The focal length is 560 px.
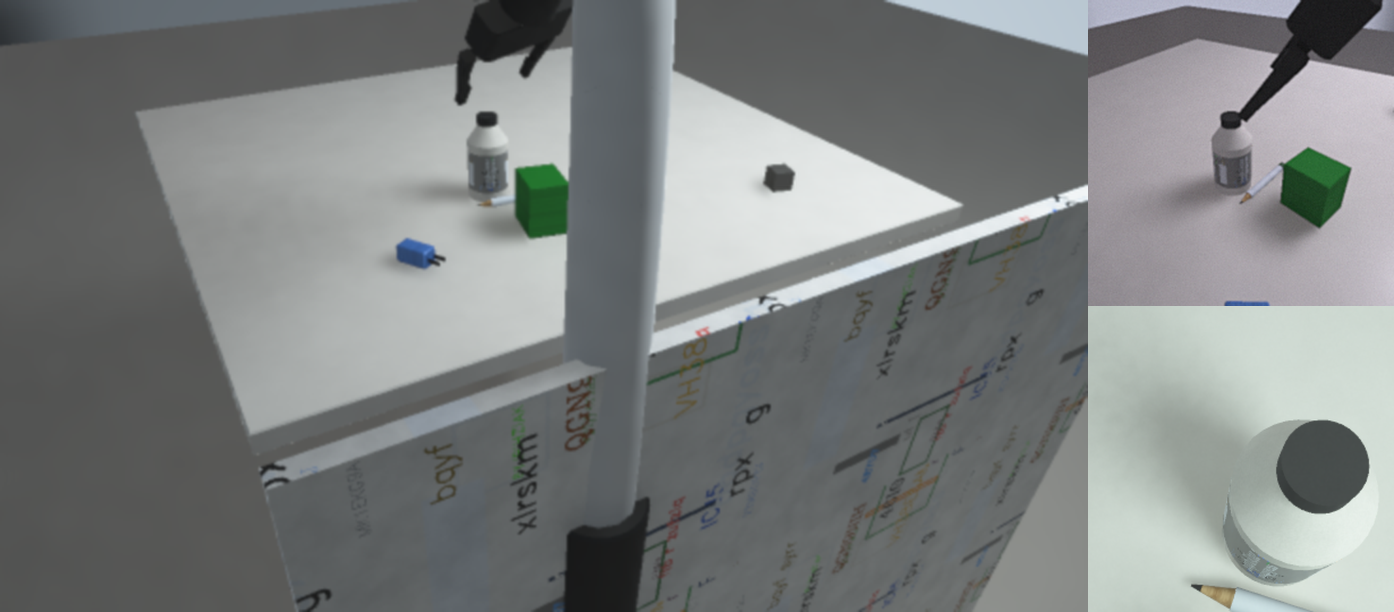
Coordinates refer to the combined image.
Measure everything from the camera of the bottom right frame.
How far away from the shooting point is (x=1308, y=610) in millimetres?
287

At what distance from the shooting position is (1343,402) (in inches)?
13.01

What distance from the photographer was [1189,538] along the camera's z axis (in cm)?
30.1

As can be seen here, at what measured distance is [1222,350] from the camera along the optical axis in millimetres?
335

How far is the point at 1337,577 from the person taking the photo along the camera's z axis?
30.0 cm

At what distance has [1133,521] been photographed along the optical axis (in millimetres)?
301

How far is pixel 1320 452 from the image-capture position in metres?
0.189

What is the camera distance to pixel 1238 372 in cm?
33.2

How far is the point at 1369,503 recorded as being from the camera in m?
0.216
